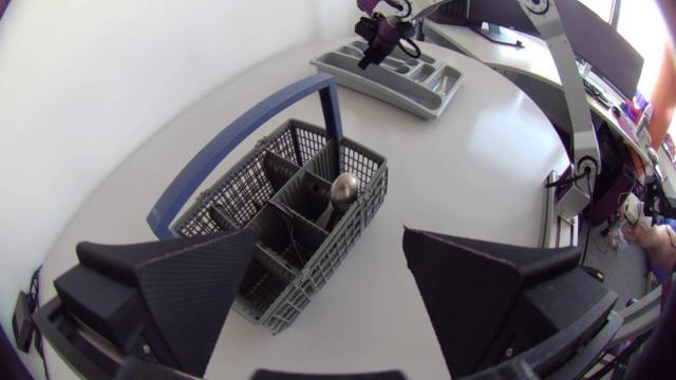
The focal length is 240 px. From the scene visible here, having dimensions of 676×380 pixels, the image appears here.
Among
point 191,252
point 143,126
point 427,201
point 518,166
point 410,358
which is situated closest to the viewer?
point 191,252

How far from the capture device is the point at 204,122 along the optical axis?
1.777 ft

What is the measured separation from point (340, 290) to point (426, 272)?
23.4 cm

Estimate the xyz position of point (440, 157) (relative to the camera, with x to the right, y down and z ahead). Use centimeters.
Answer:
(21.4, -2.7, 41.9)

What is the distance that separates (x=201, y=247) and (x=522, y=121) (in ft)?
2.37

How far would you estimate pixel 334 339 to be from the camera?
24.3 cm

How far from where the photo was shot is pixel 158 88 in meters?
0.50

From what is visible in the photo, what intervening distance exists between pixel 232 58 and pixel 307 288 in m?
0.70

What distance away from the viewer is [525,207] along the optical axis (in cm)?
33.0

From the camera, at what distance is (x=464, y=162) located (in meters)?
0.41

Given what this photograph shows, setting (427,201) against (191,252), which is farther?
(427,201)

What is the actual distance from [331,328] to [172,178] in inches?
16.32

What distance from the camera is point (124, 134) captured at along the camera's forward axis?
0.46 m

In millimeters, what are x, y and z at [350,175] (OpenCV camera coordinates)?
(22, 3, 242)

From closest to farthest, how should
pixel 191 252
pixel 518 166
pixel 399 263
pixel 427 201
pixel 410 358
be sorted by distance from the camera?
pixel 191 252 → pixel 410 358 → pixel 399 263 → pixel 427 201 → pixel 518 166

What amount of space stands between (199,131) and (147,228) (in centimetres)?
26.9

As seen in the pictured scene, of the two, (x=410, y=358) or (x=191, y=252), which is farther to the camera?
(x=410, y=358)

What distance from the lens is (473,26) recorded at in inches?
40.58

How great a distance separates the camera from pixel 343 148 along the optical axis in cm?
31.0

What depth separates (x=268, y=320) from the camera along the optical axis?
0.18 metres

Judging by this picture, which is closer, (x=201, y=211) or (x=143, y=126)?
(x=201, y=211)

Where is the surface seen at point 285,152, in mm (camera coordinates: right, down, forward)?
(-61, -29, 343)

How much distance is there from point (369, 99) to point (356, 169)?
0.963 ft
